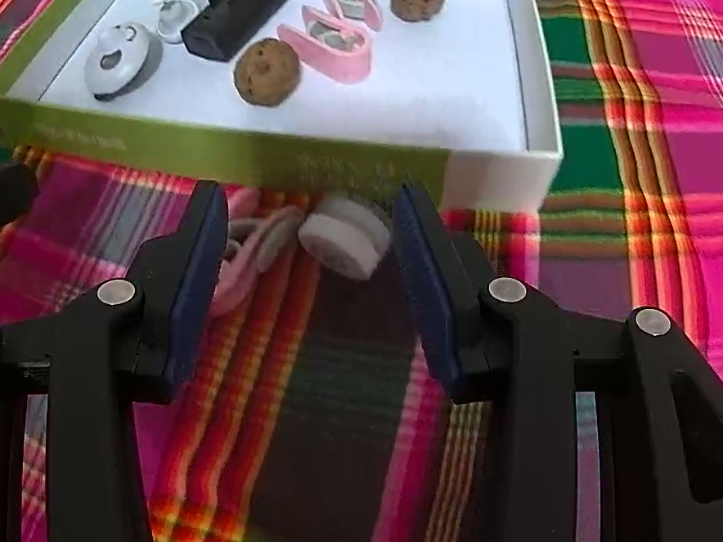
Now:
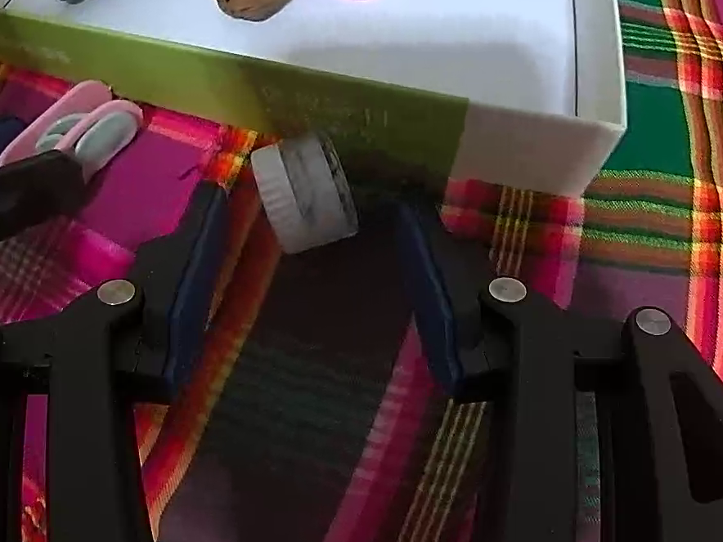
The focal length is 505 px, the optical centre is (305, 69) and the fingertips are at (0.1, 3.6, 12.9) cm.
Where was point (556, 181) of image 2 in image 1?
[516, 201]
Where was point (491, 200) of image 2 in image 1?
[469, 221]
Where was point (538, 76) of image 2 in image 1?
[495, 126]
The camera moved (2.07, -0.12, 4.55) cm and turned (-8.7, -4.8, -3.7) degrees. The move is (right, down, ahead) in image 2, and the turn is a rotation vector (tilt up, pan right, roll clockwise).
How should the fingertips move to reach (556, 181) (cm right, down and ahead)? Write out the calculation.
Match in image 1: (516, 201)
Lens distortion: too large to triangulate
Depth ≈ 11.5 cm
Right of the camera ≈ 6.4 cm
Down from the camera ≈ 2.9 cm
From the fingertips = (right, down, depth) - fingertips = (6.4, 2.9, 11.5) - (0.1, 3.6, 12.9) = (6.3, -0.7, -1.4) cm
Between the fingers? no
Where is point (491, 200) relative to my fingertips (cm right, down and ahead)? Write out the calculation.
Match in image 1: (469, 221)
Lens distortion: too large to triangulate
Depth ≈ 12.3 cm
Right of the camera ≈ 4.9 cm
Down from the camera ≈ 3.5 cm
From the fingertips = (right, down, depth) - fingertips = (4.9, 3.5, 12.3) - (0.1, 3.6, 12.9) = (4.8, -0.1, -0.6) cm
Between the fingers? maybe
